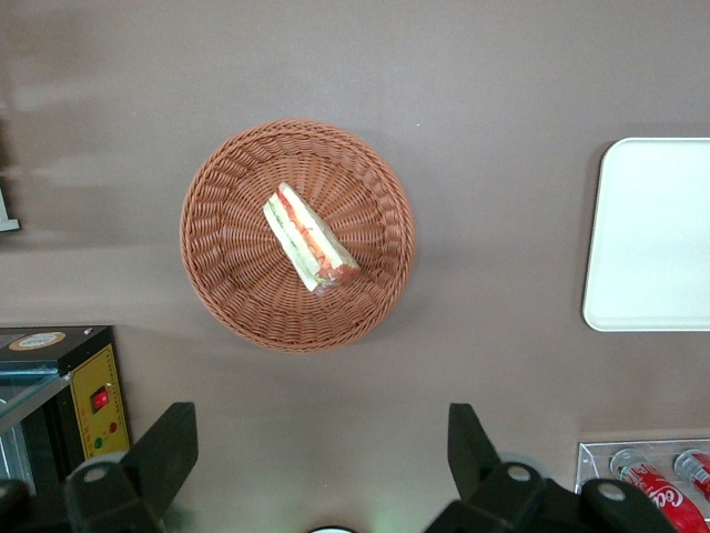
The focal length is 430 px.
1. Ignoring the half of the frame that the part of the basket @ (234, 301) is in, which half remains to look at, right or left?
Right
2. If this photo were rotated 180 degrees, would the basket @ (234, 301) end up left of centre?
No
